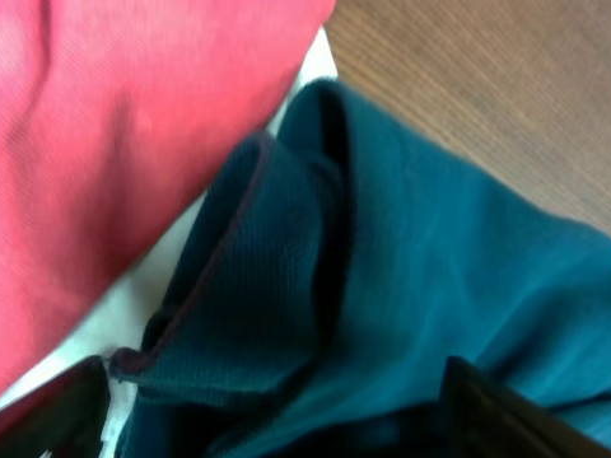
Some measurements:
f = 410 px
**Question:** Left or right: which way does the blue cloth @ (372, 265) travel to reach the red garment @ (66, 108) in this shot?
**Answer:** left

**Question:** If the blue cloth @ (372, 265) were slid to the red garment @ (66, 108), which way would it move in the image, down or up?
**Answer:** up

